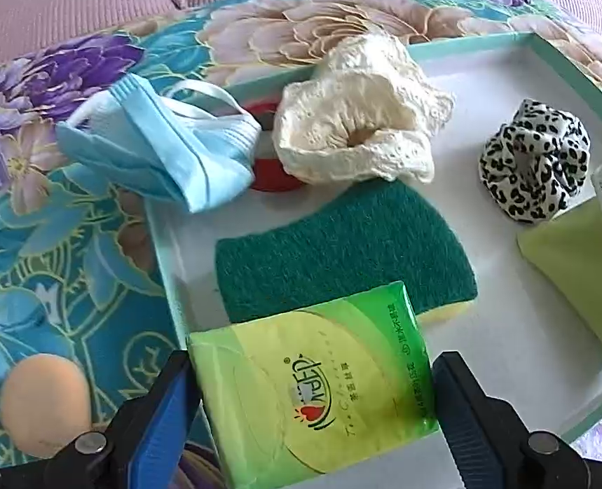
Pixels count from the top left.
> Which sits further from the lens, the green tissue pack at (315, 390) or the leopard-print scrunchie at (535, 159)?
leopard-print scrunchie
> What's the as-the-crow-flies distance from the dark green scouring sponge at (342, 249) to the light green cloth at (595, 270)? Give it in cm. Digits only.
12.6
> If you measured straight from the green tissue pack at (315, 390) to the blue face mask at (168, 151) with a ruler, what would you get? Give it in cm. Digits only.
10.7
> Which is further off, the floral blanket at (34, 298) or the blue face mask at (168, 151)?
floral blanket
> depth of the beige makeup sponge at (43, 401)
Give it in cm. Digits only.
15.8
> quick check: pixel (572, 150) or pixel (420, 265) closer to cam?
pixel (420, 265)
